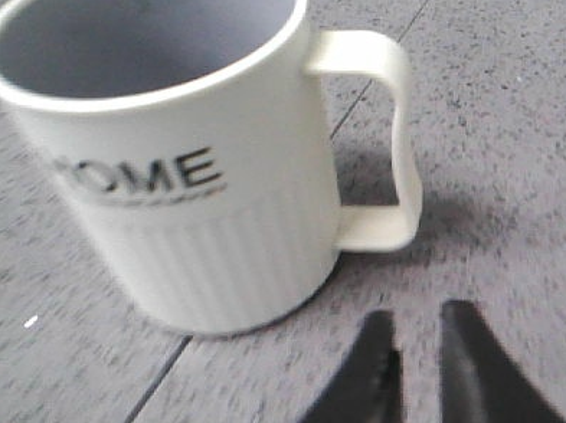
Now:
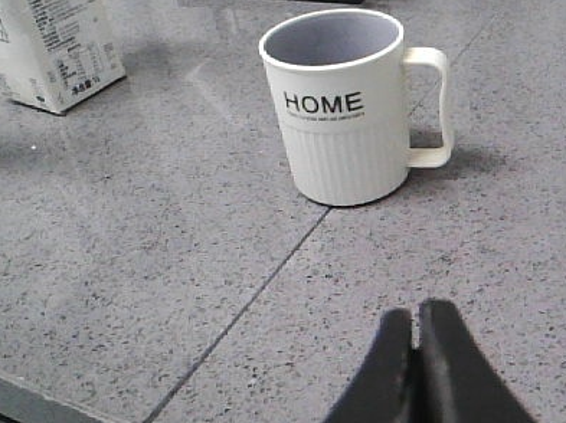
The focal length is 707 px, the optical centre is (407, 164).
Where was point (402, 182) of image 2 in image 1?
[328, 276]
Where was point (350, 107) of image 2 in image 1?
[191, 179]
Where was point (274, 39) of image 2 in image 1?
[32, 14]
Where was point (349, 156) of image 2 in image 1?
[205, 263]
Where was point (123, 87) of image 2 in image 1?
out of view
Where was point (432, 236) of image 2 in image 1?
hidden
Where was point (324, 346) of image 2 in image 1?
out of view
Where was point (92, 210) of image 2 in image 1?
out of view
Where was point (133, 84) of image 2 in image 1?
out of view
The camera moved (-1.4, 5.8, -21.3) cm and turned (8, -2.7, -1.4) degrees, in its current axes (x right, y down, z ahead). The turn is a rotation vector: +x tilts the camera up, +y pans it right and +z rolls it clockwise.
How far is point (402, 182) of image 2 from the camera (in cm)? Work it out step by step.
Same point in image 1: (328, 276)
Lens distortion: small
With the camera's turn undone = (328, 276) rotated by (-8, 2.7, 1.4) degrees = (356, 378)
Shift in y = 378 - 182 = 196 px
Pixels from centre = 378 - 164 = 214 px
Depth = (focal length * move down - pixels from centre * move ahead) / shift = (707 * 5.8 - 214 * (-21.3)) / 196 = (4100.6 - (-4558.2)) / 196 = 8658.8 / 196 = 44.2 cm
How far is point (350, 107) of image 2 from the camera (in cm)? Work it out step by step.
Same point in image 1: (191, 179)
Lens distortion: small
With the camera's turn undone = (191, 179) rotated by (-8, 2.7, 1.4) degrees = (223, 273)
Shift in y = 273 - 107 = 166 px
Pixels from centre = 273 - 164 = 109 px
Depth = (focal length * move down - pixels from centre * move ahead) / shift = (707 * 5.8 - 109 * (-21.3)) / 166 = (4100.6 - (-2321.7)) / 166 = 6422.3 / 166 = 38.7 cm
